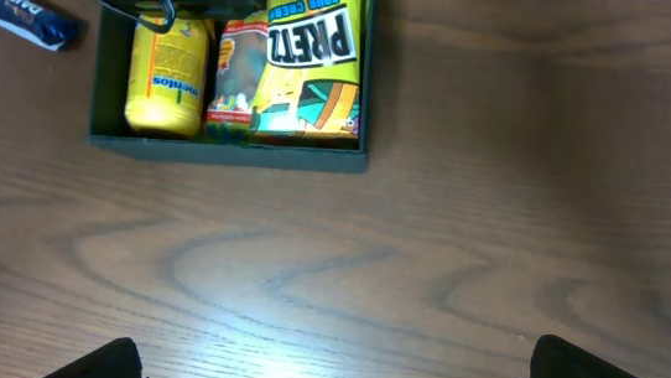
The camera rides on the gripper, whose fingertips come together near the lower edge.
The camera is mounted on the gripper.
What's the distance from the claw tips to the blue packet located at (51, 30) in centimetres? Round it.
40
